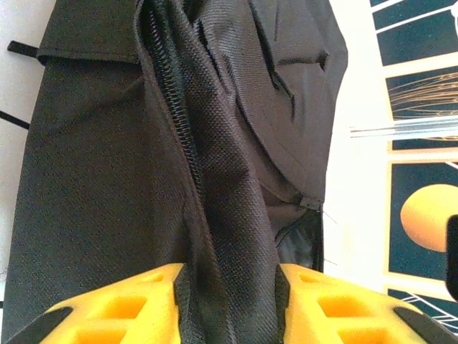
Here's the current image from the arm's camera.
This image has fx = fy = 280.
Suppose you stand behind the camera facing the same way. Which shoulder, left or right, is the black zipper @ (156, 31) farther from?
Answer: right
Which side should I shove the black zipper @ (156, 31) from, right or left, so it slides out of the frame across the closer side edge?
Answer: right
